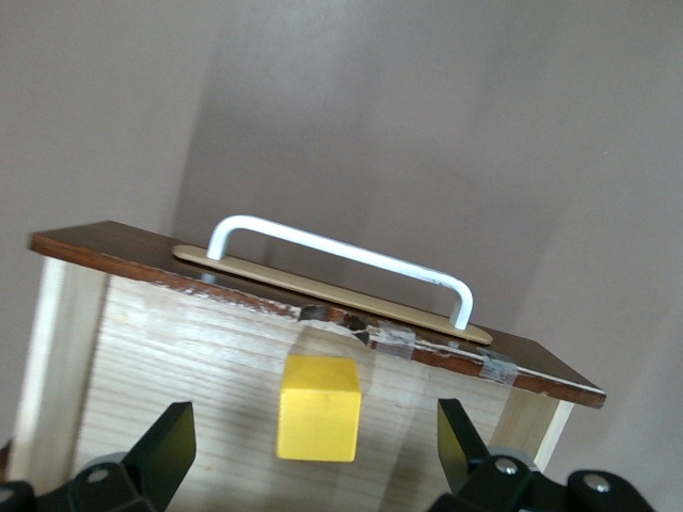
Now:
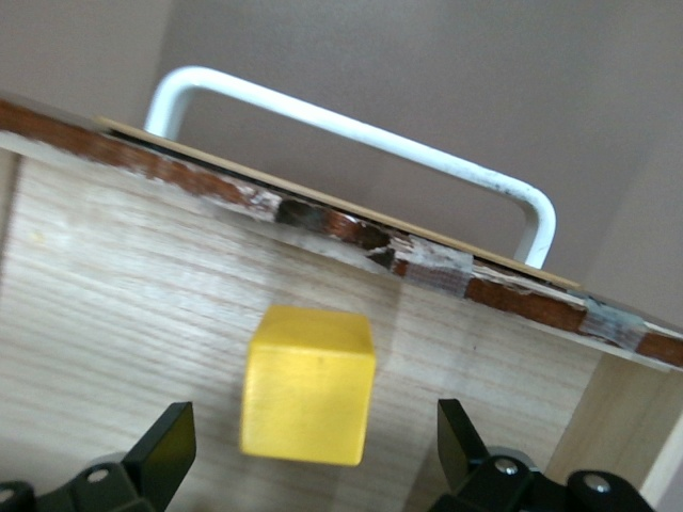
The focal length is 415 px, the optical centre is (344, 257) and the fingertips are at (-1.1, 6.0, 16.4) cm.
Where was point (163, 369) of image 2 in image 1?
[214, 402]
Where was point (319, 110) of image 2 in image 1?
[318, 238]
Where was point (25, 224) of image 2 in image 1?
[115, 308]
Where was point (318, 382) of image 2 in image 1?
[325, 411]
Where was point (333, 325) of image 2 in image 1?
[332, 370]
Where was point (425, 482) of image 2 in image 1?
[400, 471]
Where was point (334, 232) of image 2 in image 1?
[332, 319]
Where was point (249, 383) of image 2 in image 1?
[280, 413]
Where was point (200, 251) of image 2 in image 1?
[237, 321]
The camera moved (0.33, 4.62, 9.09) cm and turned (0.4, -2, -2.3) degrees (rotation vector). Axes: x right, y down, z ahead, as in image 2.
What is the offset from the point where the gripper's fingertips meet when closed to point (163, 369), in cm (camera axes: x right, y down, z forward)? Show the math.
In image 1: (214, 402)
Lens distortion: small
With the camera's turn undone = (214, 402) rotated by (-0.4, 2, 2.3) degrees = (224, 399)
Shift in x = 224 - 163 = 61 px
Pixels from centre = 224 - 344 = -120 px
Depth = (focal length × move right - pixels from centre × move ahead) / shift = (415 × 0.33 - (-120) × 9.09) / 61 = (136.95 - (-1090.8)) / 61 = 1227.75 / 61 = 20.1 cm
Right of the camera = (x - centre x) × depth / focal length = (163 - 344) × 20.1 / 415 = -8.8 cm
Down from the camera = (y - centre y) × depth / focal length = (369 - 257) × 20.1 / 415 = 5.4 cm
From the fingertips = (right, down, depth) - fingertips = (-8.8, 5.4, 20.1) - (-1.1, 6.0, 16.4) = (-7.7, -0.6, 3.7) cm
Between the fingers? no
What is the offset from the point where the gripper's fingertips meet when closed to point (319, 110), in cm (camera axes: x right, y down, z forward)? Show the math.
In image 1: (318, 238)
Lens distortion: small
With the camera's turn undone = (318, 238) rotated by (-0.4, 2, 2.3) degrees = (333, 240)
Shift in y = 240 - 110 = 130 px
Pixels from centre = 240 - 257 = -17 px
Depth = (focal length × move down - pixels from centre × move ahead) / shift = (415 × 4.62 - (-17) × 9.09) / 130 = (1917.3 - (-154.53)) / 130 = 2071.83 / 130 = 15.9 cm
Right of the camera = (x - centre x) × depth / focal length = (319 - 344) × 15.9 / 415 = -1.0 cm
Down from the camera = (y - centre y) × depth / focal length = (110 - 257) × 15.9 / 415 = -5.6 cm
From the fingertips = (right, down, depth) - fingertips = (-1.0, -5.6, 15.9) - (-1.1, 6.0, 16.4) = (0.1, -11.6, -0.5) cm
Between the fingers? no
